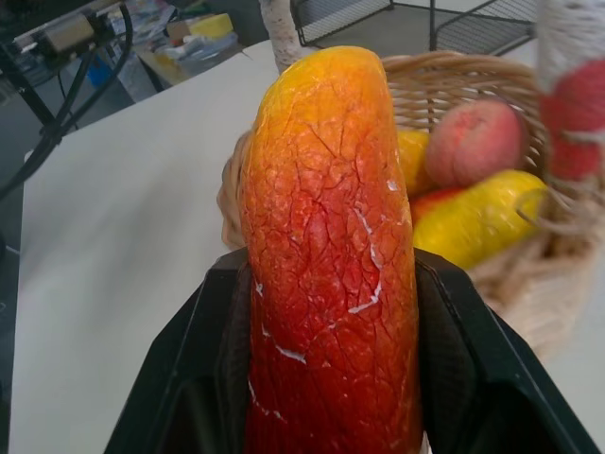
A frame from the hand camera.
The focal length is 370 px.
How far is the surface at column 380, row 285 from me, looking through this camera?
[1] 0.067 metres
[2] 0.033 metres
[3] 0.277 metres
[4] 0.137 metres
1
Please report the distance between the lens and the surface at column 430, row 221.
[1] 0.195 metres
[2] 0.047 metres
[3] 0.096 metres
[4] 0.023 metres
1
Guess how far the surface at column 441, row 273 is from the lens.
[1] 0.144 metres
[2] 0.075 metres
2
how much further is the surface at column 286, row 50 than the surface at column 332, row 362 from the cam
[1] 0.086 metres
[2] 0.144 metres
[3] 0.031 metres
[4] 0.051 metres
2
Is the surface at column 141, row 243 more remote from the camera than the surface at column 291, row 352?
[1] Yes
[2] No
1
